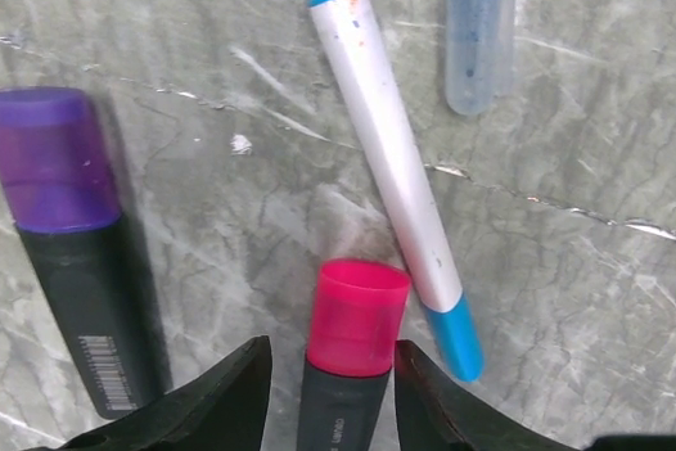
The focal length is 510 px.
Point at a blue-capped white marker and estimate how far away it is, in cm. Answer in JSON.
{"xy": [342, 9], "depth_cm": 10.6}
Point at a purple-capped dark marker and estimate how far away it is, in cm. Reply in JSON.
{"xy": [43, 134], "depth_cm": 11.5}
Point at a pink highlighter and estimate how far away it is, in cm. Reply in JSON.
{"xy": [361, 296], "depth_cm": 13.8}
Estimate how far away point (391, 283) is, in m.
0.14
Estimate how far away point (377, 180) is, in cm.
13.3
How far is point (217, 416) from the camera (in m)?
0.09
